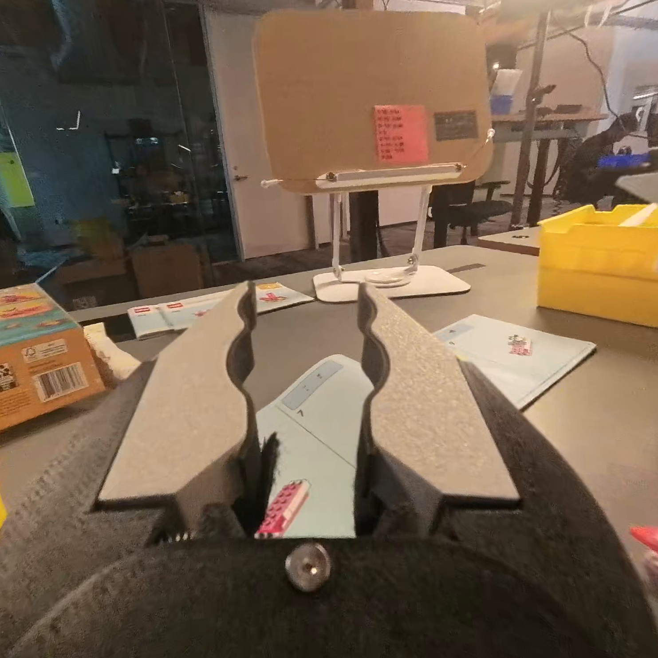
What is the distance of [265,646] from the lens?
0.043m

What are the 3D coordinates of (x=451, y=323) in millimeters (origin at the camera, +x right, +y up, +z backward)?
(140, 7, -419)

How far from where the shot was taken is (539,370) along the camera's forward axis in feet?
1.033

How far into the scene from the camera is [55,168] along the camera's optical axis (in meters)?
3.662

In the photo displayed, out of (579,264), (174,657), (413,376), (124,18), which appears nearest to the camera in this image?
(174,657)

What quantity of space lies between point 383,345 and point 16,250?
447.7 centimetres

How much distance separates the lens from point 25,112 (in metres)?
3.495

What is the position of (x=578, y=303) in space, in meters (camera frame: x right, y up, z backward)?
(0.284, 0.029, -0.422)

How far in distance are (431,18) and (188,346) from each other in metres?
0.629

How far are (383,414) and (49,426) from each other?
12.06 inches

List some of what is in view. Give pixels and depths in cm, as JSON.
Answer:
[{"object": "pink note", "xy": [400, 133], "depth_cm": 50.8}]

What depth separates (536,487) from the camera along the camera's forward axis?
6.7 cm

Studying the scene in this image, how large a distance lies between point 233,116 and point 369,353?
14.023ft

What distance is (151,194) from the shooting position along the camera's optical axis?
12.823 feet

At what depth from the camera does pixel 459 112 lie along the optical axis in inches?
20.79

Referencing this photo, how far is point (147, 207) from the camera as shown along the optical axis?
3893 mm

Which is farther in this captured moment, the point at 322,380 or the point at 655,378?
the point at 655,378

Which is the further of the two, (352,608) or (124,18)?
(124,18)
